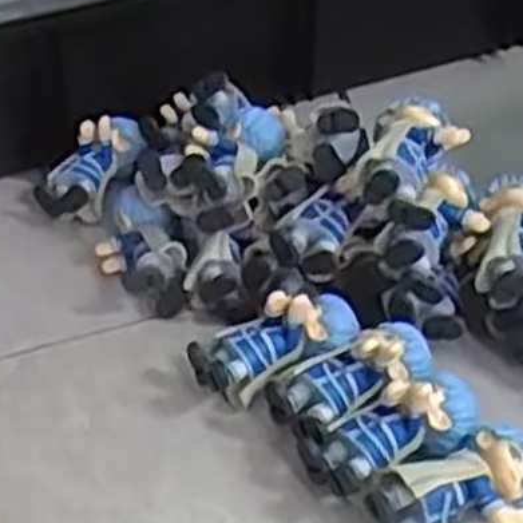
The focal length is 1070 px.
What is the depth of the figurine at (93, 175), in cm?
48.2
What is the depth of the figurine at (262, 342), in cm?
39.1
